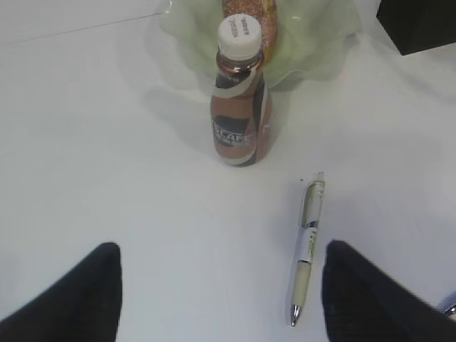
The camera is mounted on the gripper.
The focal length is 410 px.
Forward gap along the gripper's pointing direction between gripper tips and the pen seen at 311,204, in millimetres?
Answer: 251
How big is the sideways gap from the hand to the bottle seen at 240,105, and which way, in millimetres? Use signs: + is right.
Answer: 18
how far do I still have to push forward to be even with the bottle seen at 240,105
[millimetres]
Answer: 234
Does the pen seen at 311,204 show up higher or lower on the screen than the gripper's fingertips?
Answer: Higher
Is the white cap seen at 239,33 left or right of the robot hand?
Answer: right
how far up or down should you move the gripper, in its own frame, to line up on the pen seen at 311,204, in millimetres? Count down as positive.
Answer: 106
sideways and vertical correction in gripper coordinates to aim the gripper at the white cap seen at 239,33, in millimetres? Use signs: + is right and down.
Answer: [14, -53]
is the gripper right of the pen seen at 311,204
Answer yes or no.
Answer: No
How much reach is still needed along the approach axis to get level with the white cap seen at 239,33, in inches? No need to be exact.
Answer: 8
